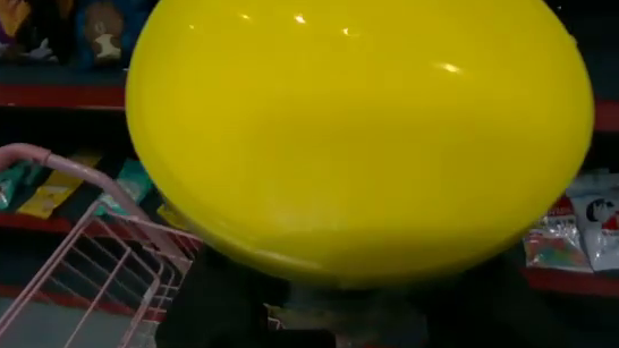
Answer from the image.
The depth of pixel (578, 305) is 1097 millimetres.
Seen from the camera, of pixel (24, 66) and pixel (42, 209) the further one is pixel (42, 209).
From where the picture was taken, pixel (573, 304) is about 1094 millimetres away.
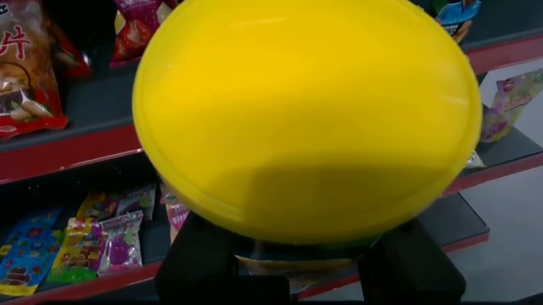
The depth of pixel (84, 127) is 363 millimetres.
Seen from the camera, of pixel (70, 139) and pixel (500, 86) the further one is pixel (500, 86).
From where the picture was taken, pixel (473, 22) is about 456 millimetres away.
